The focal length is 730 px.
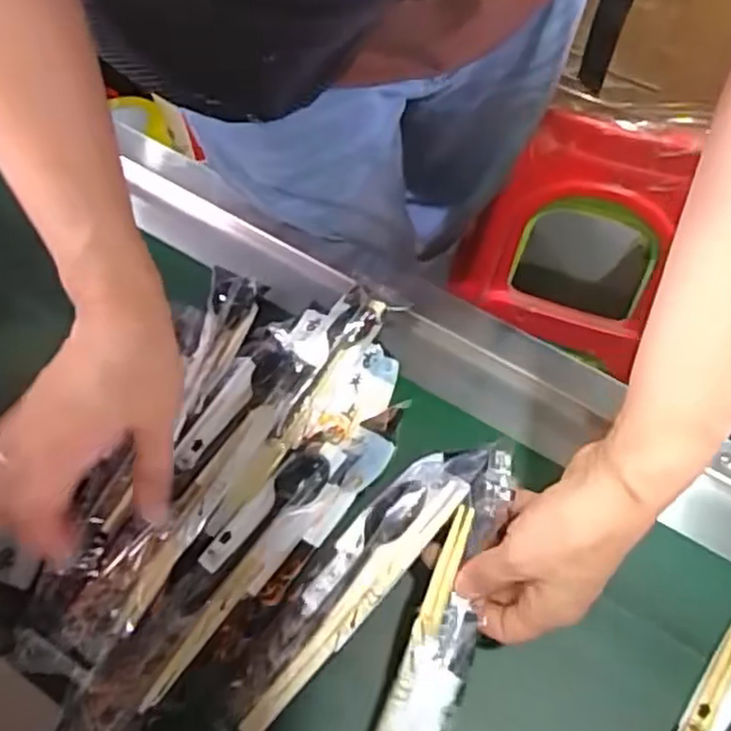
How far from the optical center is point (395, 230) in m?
0.625

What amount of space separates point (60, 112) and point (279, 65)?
0.111 meters

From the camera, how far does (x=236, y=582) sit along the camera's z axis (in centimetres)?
44.9

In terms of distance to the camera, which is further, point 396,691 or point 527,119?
point 527,119

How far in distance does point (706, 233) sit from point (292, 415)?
0.291 metres

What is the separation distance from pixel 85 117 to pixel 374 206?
27.0cm

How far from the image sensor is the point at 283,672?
1.383 ft

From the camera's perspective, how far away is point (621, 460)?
12.76 inches

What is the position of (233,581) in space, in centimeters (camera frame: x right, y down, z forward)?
(-8.0, 13.1, 44.9)

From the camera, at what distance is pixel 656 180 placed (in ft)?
2.847

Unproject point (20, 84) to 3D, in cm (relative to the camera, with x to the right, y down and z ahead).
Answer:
(-16.0, -13.0, 34.3)

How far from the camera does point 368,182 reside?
58.0 cm

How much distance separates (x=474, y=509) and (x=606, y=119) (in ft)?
1.951

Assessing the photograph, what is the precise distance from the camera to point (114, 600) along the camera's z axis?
42.9cm

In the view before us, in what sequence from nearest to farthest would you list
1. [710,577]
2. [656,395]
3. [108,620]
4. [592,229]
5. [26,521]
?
[656,395] < [26,521] < [108,620] < [710,577] < [592,229]

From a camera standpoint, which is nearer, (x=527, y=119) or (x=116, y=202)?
(x=116, y=202)

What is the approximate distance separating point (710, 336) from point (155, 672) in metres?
0.343

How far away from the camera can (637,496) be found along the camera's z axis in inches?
12.53

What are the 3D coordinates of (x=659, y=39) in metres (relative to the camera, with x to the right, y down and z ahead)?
(0.301, -0.333, 0.738)

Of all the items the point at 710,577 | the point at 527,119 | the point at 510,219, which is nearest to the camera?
the point at 710,577

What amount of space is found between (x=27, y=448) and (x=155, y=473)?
0.064 meters

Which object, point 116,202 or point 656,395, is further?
point 116,202

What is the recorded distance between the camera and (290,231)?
603mm
